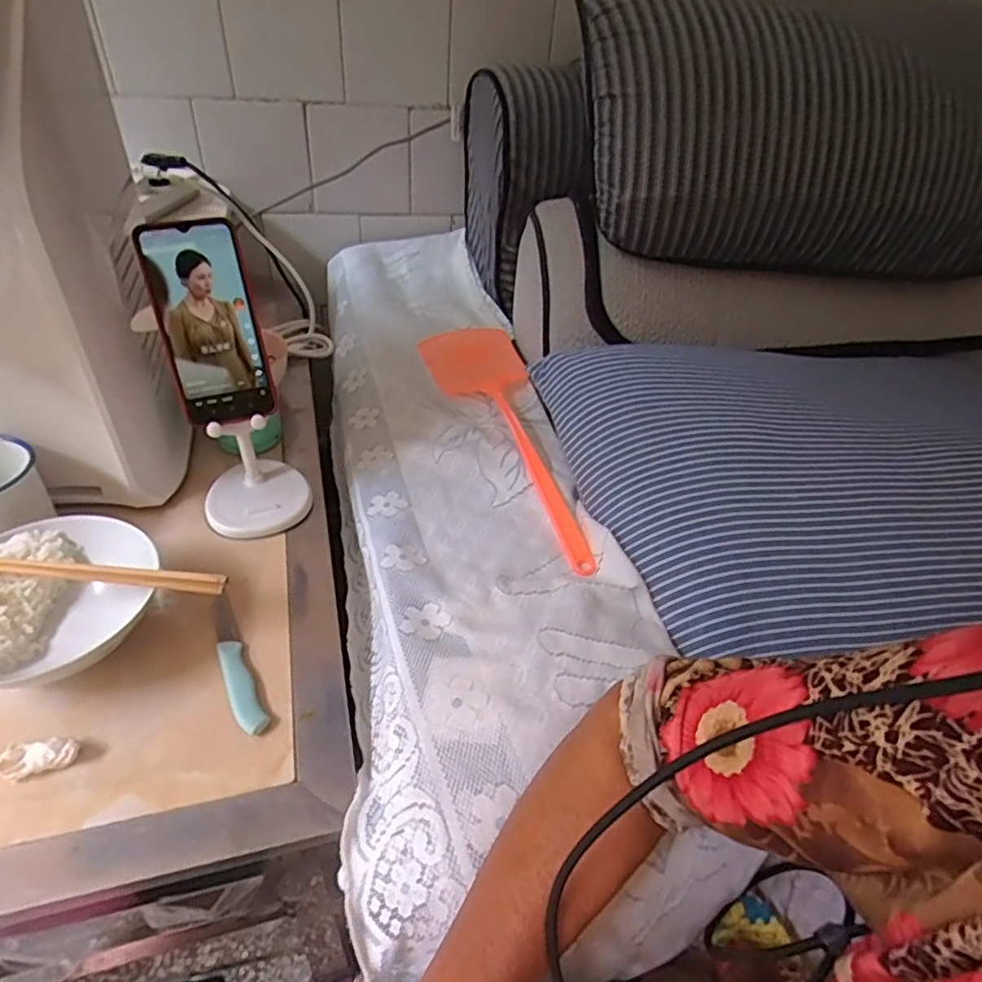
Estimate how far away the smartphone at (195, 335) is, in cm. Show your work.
Edge pixels: (177, 221), (233, 422)
Physical size parallel to the image plane: about 17.3 cm
Size in pixels = sqrt((233 - 177)^2 + (422 - 221)^2) = 209 px
Focal length: about 620 px
Distance from the camera = focal length * physical size / size in pixels = 620 * 17.3 / 209 = 51.3 cm
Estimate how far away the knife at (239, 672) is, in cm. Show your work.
Edge pixels: (215, 600), (262, 734)
Physical size parallel to the image plane: about 11.0 cm
Size in pixels = sqrt((262 - 215)^2 + (734 - 600)^2) = 142 px
Distance from the camera = focal length * physical size / size in pixels = 620 * 11.0 / 142 = 48.0 cm
